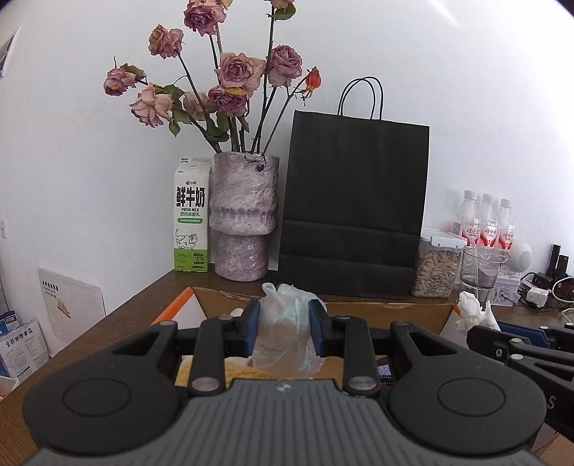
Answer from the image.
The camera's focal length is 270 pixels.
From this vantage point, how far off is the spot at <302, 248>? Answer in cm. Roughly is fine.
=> 47
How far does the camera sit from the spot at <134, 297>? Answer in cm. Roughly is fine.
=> 38
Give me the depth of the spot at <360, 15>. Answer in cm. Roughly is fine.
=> 45
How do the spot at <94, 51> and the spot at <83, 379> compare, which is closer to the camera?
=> spot at <83, 379>
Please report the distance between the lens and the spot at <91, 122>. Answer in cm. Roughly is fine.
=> 58
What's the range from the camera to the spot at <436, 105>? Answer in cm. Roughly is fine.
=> 48
